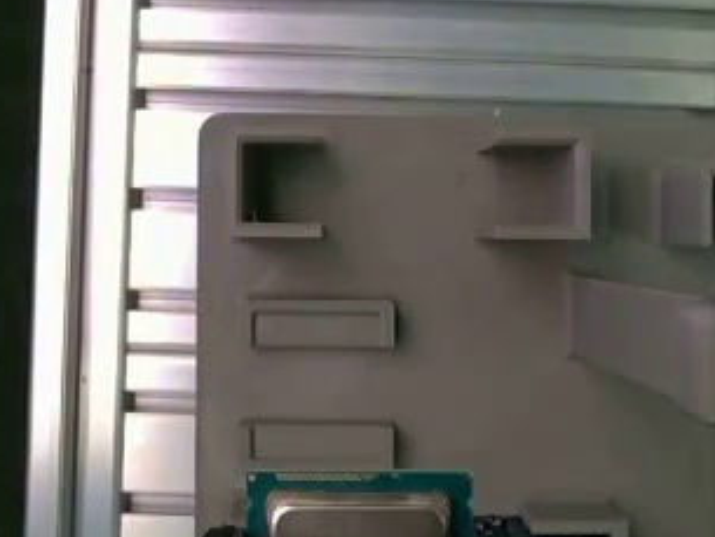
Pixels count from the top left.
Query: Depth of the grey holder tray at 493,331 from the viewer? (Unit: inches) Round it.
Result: 14 inches
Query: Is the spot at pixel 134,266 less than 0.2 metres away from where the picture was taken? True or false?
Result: False
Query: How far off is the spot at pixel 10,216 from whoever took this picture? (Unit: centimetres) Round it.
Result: 118 centimetres
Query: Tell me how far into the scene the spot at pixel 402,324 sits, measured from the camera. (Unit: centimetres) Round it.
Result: 36 centimetres
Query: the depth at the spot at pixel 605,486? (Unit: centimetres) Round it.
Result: 37 centimetres
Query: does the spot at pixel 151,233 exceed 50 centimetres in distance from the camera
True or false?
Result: False
